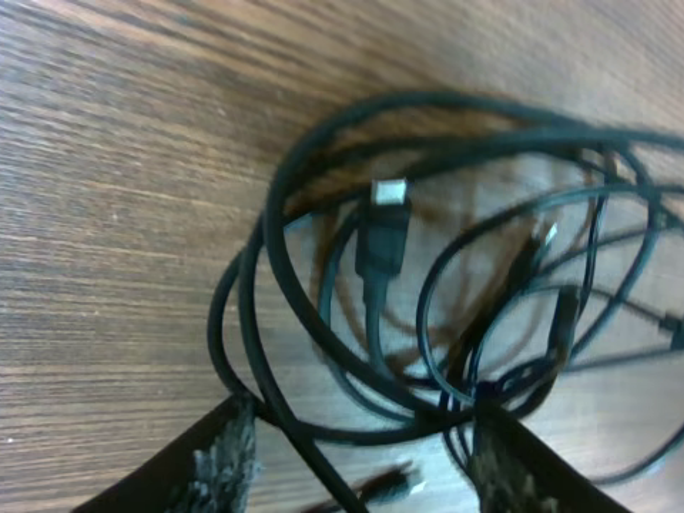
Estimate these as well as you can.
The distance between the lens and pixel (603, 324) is 21.1 cm.
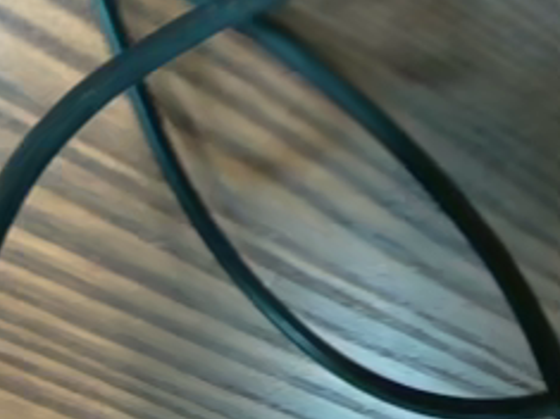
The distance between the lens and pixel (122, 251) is 13.9 cm.
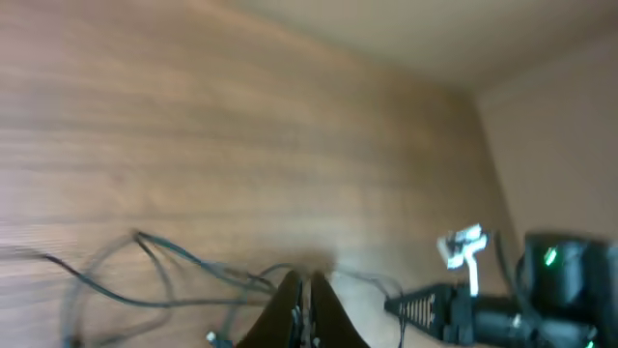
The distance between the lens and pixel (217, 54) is 45.4 cm.
